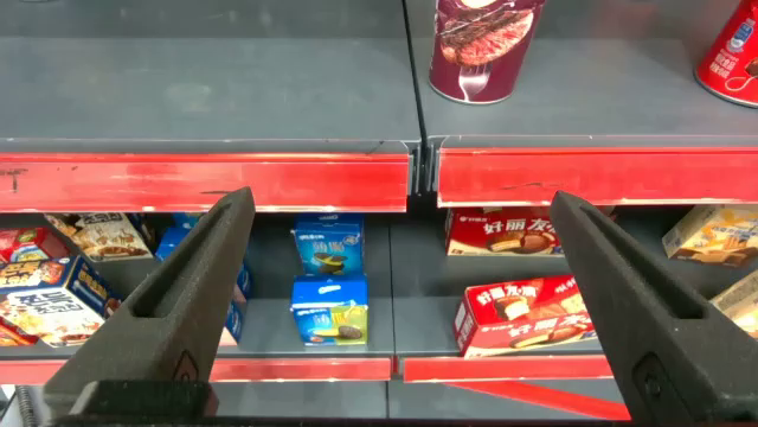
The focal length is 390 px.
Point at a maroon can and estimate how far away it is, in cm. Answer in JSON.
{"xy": [486, 27], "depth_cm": 23.4}
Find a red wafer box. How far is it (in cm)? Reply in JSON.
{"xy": [519, 314], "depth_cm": 49.5}
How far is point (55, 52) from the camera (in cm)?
32.5
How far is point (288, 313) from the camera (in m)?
0.622
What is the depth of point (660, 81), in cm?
29.3
